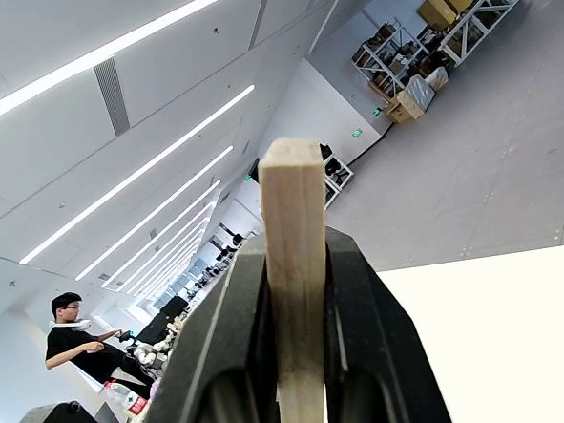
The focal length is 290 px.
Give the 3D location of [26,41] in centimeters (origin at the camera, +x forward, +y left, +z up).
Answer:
(184.6, 157.0, 104.2)

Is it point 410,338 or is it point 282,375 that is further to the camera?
point 282,375

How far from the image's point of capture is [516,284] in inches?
15.36

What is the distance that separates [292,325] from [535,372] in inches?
14.91

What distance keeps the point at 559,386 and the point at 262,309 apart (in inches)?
14.77

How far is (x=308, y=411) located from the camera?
0.278ft

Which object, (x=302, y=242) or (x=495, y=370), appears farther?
(x=495, y=370)

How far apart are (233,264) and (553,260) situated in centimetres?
48.1

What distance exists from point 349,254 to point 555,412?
1.146ft

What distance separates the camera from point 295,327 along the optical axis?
0.235 feet

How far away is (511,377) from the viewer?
31.0 centimetres

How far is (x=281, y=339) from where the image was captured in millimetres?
73

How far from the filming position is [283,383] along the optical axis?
7.9 centimetres

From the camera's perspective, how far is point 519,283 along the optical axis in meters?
0.39

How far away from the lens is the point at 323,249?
67 mm

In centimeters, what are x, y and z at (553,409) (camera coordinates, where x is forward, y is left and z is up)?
(25.6, -26.1, -19.0)

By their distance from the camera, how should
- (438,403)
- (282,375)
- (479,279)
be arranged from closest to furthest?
1. (438,403)
2. (282,375)
3. (479,279)

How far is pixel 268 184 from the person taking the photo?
0.06 meters

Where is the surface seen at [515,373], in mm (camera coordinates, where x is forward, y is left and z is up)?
(308, -263, -183)

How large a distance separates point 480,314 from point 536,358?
0.10 m

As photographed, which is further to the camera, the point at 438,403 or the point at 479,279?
the point at 479,279

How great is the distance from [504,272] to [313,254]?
1.602ft

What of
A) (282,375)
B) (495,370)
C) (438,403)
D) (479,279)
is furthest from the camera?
(479,279)
